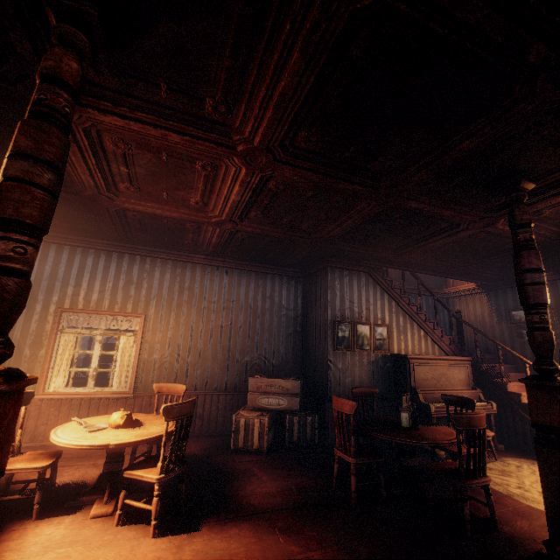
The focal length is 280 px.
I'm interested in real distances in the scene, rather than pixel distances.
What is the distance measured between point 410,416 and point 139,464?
358 centimetres

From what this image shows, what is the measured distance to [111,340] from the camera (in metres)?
69.0

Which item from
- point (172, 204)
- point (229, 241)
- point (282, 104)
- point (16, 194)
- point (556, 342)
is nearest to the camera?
point (16, 194)

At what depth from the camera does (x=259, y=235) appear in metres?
5.40

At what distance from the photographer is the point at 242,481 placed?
3979 mm

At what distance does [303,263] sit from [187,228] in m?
2.98

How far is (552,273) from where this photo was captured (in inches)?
269

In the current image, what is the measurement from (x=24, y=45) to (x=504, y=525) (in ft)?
21.2

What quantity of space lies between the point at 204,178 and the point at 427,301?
828cm

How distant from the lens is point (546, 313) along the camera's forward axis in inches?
116

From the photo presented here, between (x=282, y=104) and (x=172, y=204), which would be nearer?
(x=282, y=104)

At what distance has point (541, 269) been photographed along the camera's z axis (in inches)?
119

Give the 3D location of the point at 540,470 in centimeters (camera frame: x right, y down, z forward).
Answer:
(254, 185, 273)

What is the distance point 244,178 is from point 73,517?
4.28 metres

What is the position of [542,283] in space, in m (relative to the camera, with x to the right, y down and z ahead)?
(2.80, 0.04, 2.99)

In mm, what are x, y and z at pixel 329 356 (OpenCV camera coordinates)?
(1068, 1655, 6051)

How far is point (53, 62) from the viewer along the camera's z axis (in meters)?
1.66

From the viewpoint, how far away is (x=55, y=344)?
17.6 ft

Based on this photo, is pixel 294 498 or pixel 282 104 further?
pixel 294 498

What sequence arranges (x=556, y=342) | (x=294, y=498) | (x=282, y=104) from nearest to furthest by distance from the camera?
(x=282, y=104) < (x=294, y=498) < (x=556, y=342)

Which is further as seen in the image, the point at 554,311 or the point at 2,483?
the point at 554,311

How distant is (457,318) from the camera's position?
25.1 ft

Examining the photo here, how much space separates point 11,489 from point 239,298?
184 inches
